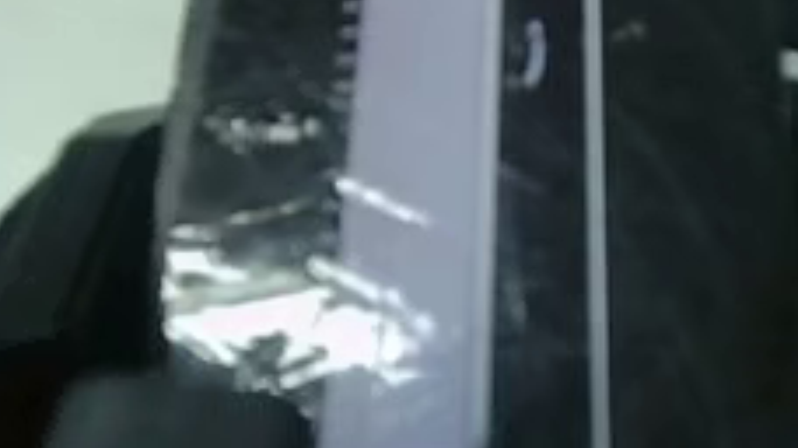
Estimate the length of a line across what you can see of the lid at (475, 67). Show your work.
Real span ≈ 5.2 cm
Endpoints: (188, 63), (780, 72)
Span in pixels = sqrt((780 - 188)^2 + (72 - 63)^2) = 592 px
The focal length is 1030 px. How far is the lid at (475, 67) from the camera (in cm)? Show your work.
Distance = focal length * real span / span in pixels = 1030 * 5.2 / 592 = 9.0 cm
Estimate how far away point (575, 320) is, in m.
0.080
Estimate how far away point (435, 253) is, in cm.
8.3
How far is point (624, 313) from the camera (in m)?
0.081
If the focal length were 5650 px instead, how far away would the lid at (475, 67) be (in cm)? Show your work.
Distance = focal length * real span / span in pixels = 5650 * 5.2 / 592 = 49.6 cm
